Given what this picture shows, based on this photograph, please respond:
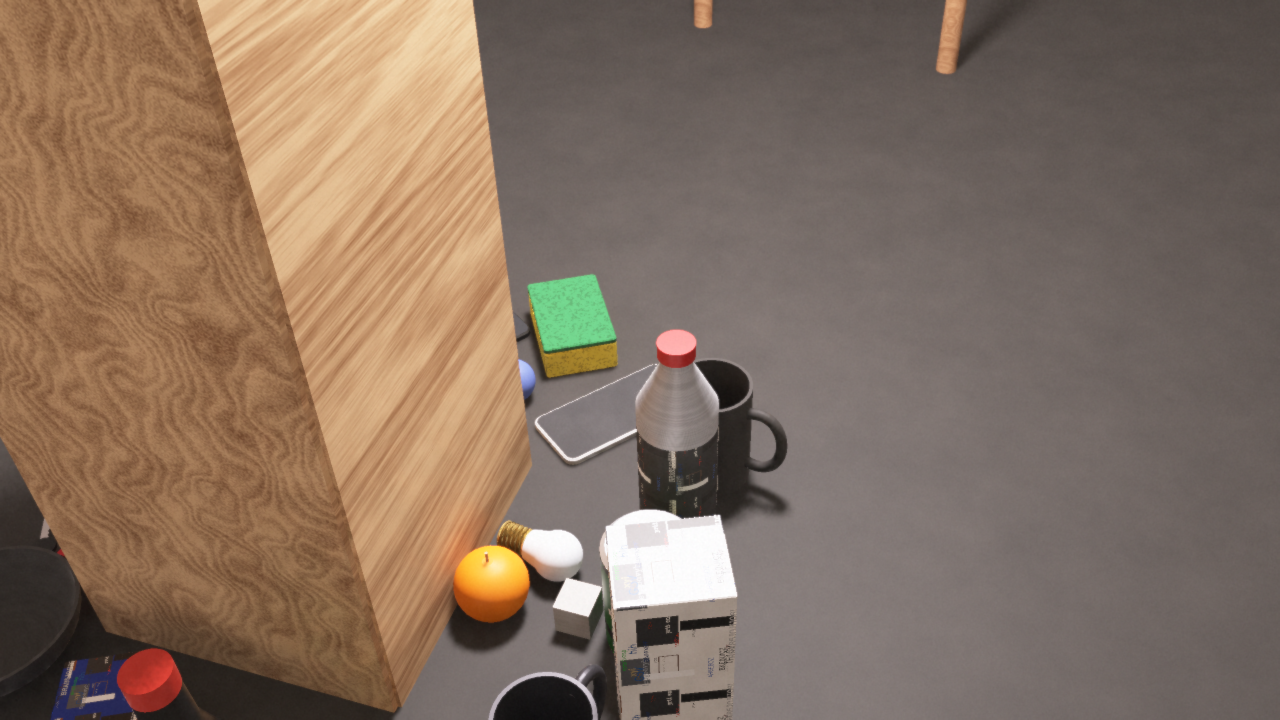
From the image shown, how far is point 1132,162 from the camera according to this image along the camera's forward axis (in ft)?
4.745

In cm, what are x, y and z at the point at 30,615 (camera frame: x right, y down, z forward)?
(-50.3, 21.1, 95.5)

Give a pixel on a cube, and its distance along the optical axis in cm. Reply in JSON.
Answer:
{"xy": [578, 608], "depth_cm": 91.3}

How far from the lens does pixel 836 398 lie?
1.133 meters

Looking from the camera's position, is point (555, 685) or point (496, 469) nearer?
point (555, 685)

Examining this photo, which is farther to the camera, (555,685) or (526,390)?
(526,390)

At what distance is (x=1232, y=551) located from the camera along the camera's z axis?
0.975 m

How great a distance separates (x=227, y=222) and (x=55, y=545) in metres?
0.565

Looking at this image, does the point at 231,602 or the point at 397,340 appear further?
the point at 231,602

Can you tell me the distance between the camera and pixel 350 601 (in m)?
0.797

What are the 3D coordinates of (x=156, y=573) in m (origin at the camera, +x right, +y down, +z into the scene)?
(-0.358, 0.158, 0.857)

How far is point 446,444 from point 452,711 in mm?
203

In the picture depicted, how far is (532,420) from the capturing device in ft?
3.681

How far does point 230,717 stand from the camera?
88.2 cm

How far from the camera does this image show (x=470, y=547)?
0.962 metres

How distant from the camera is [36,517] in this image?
104.4cm

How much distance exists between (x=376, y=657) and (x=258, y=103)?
430mm

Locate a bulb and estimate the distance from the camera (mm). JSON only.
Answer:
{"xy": [543, 550], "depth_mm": 949}

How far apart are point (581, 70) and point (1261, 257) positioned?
0.923m
